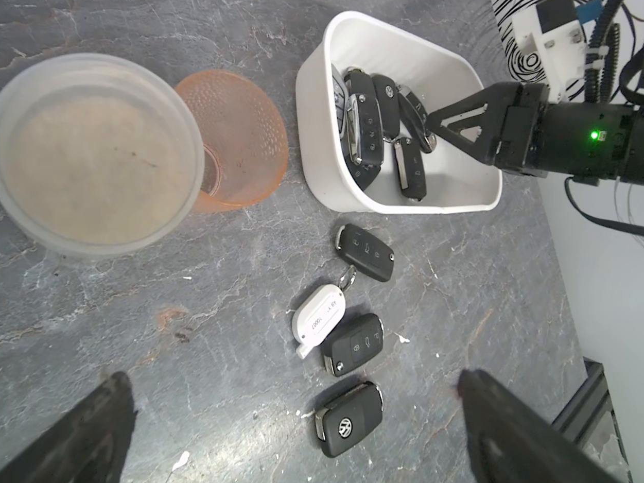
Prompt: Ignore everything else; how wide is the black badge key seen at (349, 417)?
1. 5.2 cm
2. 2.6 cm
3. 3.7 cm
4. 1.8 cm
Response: 3. 3.7 cm

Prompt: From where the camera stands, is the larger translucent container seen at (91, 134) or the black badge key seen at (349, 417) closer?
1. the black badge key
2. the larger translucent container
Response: 2. the larger translucent container

